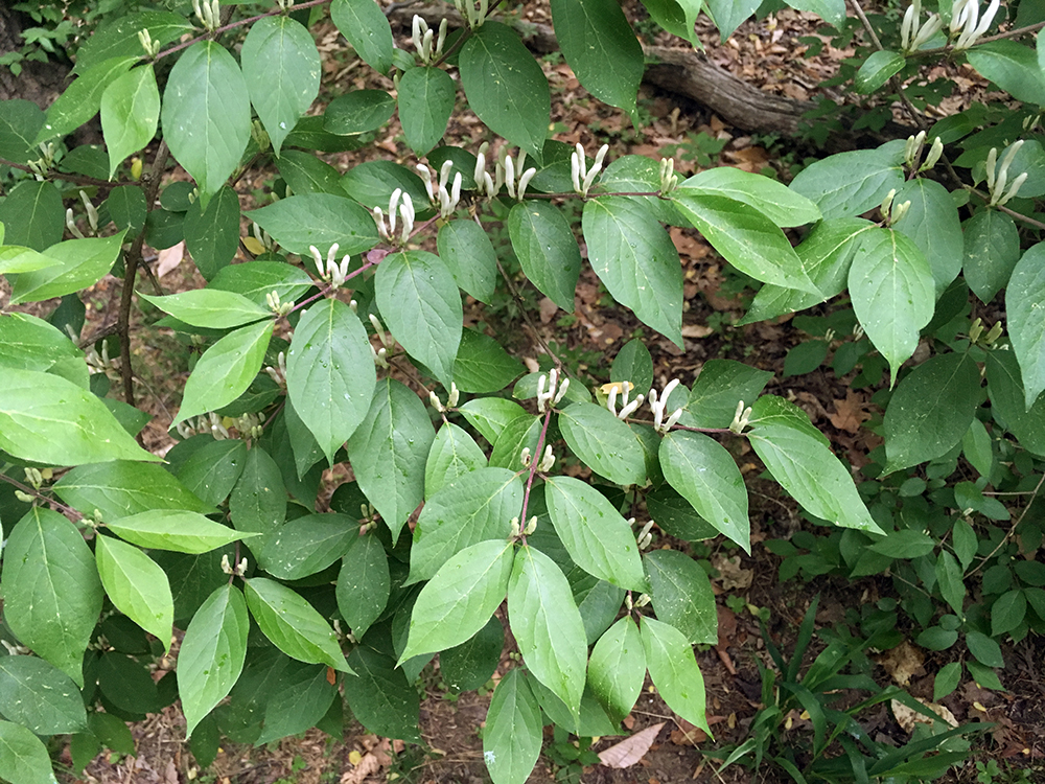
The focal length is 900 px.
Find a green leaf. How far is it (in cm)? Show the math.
Pixel: (548, 626)
Edge pixels: (523, 547), (575, 714)
Apparent size = √((575 − 523)² + (714 − 547)²) = 175 px
True size ≈ 6.0 cm
Depth = focal length × true size / apparent size = 900 × 6.0 / 175 = 30.9 cm
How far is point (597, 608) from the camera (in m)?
0.378
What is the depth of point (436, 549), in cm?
33.4
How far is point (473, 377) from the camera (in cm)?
39.2
